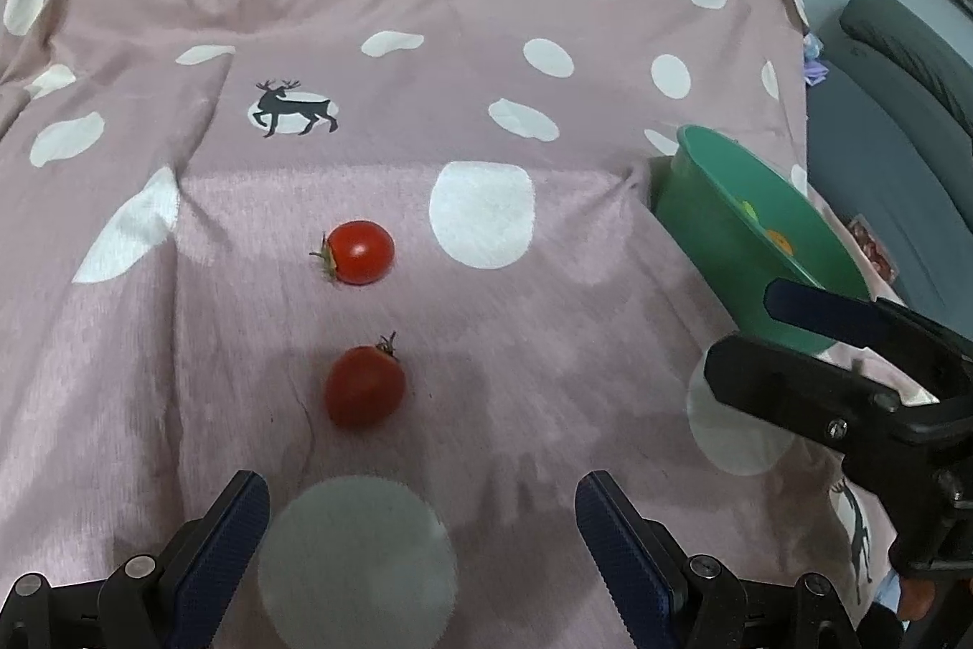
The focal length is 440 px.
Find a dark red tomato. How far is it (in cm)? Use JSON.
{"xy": [365, 384], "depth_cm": 15.3}
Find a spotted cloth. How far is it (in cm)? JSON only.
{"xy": [102, 319], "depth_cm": 13.6}
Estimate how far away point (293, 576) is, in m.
0.126
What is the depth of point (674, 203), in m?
0.248
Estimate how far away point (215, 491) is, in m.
0.132
